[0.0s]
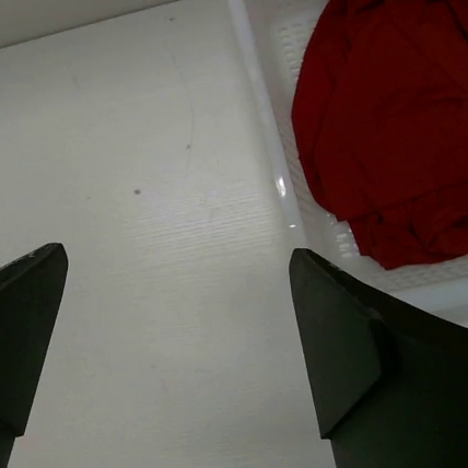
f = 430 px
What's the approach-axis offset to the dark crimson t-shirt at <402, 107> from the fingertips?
24.5cm ahead.
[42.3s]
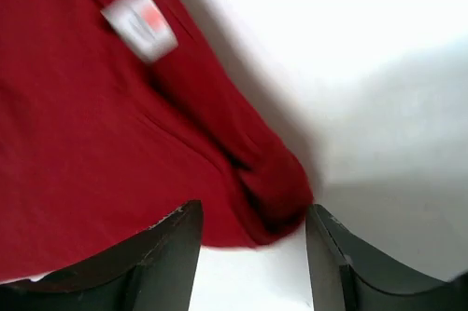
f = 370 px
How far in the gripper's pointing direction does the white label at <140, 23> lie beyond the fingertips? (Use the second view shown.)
That'd be 7.2cm.
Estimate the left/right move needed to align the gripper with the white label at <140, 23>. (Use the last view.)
It comes to 5.1cm to the left.
